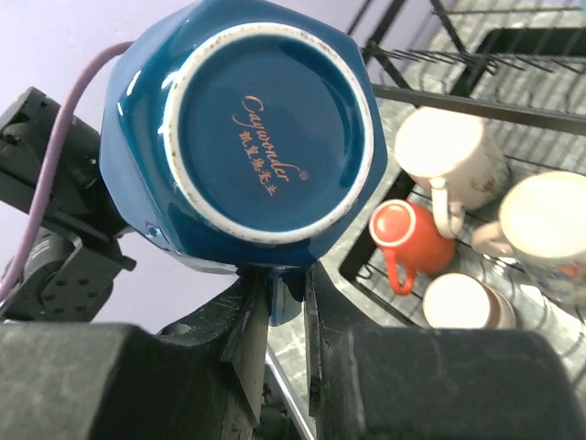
Q: What's the depth to the spot at (292, 33) (m)? Just the number.
A: 0.092
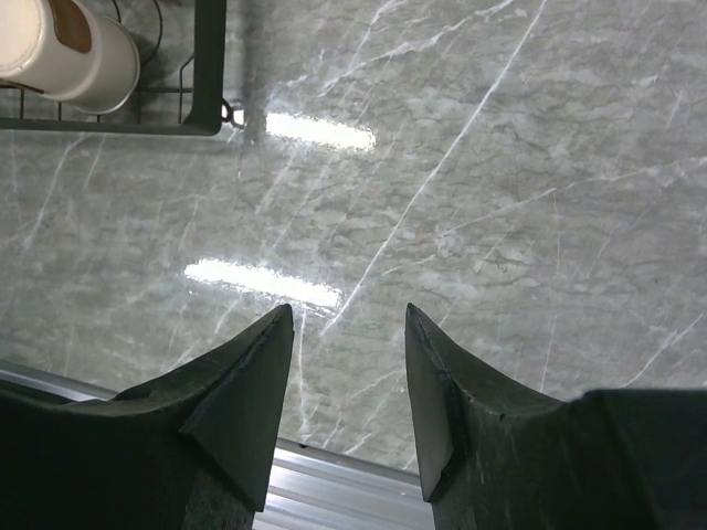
Q: What's the depth to the spot at (161, 129) (m)? Just the number.
A: 0.316
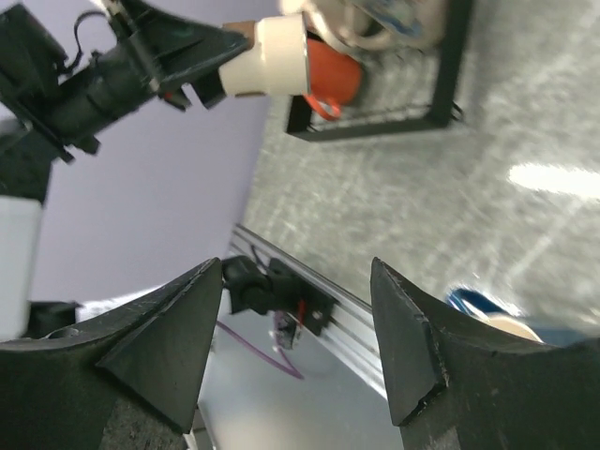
Q: What's the depth to the spot at (60, 263) (m)? Just the number.
A: 0.696
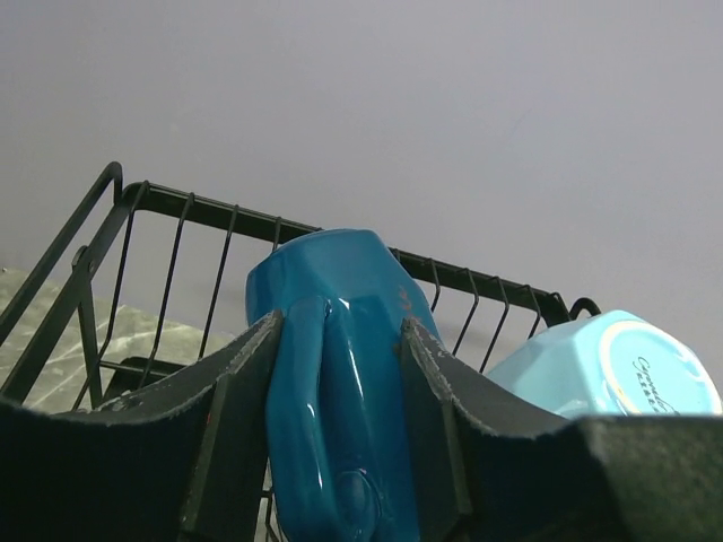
Q: What's the depth to the spot at (120, 216) (m)? Just the number.
A: 0.212
